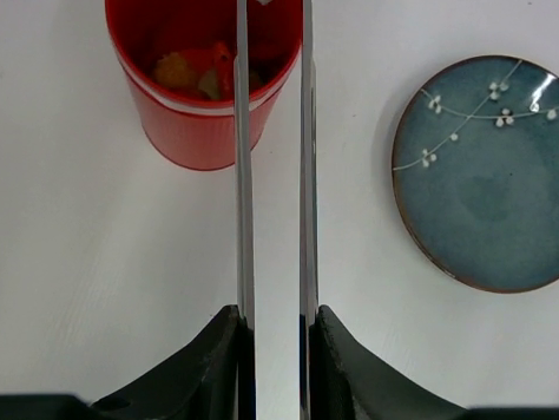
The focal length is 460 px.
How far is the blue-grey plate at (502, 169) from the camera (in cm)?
41.1
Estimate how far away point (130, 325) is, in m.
0.374
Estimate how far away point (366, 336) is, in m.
0.403
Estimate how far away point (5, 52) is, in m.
0.366
